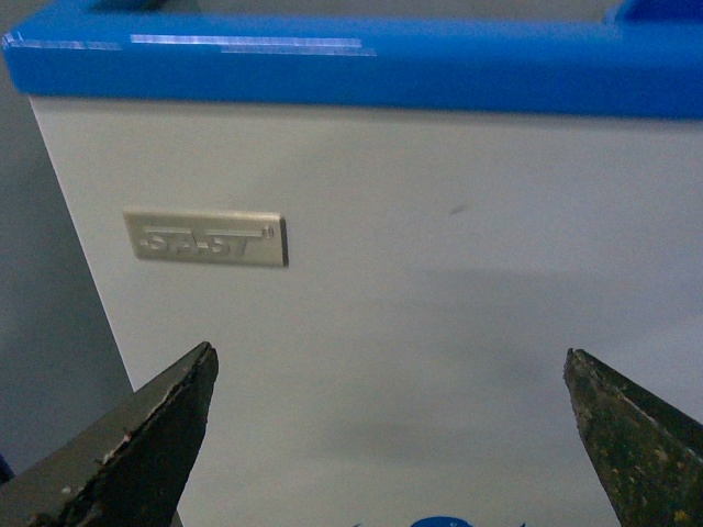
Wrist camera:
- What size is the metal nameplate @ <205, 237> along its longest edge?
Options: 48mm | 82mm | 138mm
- 82mm
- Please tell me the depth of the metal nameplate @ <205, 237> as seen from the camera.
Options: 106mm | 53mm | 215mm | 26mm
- 215mm
